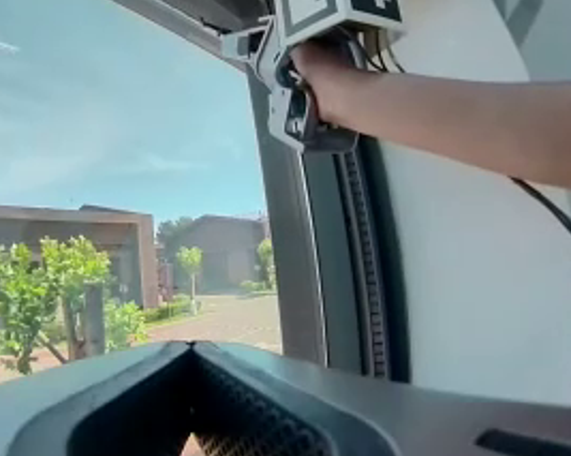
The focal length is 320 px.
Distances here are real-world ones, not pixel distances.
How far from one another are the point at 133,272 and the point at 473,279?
1.570ft

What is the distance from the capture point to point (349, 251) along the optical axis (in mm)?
499

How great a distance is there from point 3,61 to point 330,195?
18.93 inches

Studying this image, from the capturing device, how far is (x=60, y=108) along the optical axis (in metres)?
0.299

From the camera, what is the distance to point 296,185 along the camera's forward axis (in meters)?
0.554

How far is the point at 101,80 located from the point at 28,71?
0.099m

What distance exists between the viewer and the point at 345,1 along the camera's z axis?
7.79 inches

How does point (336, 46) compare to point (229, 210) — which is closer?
point (336, 46)

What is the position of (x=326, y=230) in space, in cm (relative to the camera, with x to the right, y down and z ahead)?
(6.2, 0.4, 51.1)

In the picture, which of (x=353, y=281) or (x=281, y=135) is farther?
(x=353, y=281)

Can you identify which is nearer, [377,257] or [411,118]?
[411,118]

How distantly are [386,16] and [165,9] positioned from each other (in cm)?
39.9

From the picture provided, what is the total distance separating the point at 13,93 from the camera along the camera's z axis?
0.816 feet

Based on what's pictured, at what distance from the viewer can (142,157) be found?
1.303 feet

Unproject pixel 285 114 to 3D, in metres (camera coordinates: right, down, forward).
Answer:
(0.003, -0.103, 0.287)

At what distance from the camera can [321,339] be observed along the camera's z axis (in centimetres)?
51.4

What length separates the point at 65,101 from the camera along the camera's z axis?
0.992ft

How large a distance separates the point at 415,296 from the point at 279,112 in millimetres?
367

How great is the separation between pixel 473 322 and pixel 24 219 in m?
0.606

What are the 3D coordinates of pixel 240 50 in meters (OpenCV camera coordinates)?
(-0.039, -0.183, 0.301)

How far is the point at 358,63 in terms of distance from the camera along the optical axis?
0.880 ft
